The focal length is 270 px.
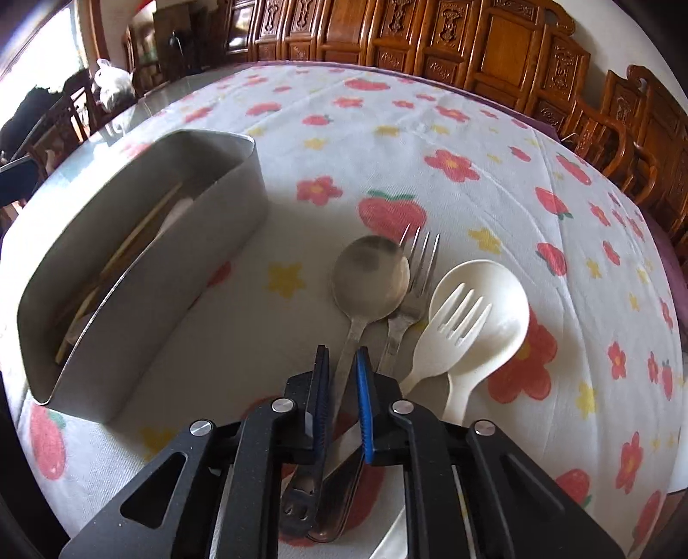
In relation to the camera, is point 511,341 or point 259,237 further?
point 259,237

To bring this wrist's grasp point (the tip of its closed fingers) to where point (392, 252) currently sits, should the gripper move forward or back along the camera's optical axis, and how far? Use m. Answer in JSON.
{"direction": "forward", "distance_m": 0.019}

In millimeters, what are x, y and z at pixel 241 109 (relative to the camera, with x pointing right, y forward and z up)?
(-150, 302, 267)

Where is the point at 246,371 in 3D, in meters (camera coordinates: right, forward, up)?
(-0.050, 0.126, -0.042)

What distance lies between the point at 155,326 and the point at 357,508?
0.14m

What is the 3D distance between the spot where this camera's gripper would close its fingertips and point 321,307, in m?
0.03

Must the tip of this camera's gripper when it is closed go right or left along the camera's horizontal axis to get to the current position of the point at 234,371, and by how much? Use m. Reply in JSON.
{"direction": "left", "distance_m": 0.057}

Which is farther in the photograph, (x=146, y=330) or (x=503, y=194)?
(x=503, y=194)

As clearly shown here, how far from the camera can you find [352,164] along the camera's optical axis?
21.5cm

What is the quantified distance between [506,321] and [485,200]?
13.2cm

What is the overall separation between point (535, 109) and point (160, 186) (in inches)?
47.69

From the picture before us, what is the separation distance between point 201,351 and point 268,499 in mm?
106

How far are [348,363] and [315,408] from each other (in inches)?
1.90

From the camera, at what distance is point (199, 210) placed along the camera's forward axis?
11.7 centimetres

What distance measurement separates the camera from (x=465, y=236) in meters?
0.18

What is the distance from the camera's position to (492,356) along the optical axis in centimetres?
11.5

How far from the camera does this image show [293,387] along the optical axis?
0.09 meters

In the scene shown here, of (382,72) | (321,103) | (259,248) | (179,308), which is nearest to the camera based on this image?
(179,308)

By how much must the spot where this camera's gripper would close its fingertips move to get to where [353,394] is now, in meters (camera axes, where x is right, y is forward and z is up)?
(0.004, -0.007, -0.014)

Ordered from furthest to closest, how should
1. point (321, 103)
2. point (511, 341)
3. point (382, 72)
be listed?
1. point (382, 72)
2. point (321, 103)
3. point (511, 341)

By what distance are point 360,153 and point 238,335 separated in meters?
0.19

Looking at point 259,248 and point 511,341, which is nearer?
point 511,341

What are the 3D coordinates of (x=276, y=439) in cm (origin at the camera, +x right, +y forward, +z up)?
(-1.9, 6.6, -4.3)

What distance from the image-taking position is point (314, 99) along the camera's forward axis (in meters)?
0.31

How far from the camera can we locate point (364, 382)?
96 millimetres

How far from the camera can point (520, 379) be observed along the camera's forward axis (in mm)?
123

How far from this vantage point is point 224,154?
165 mm
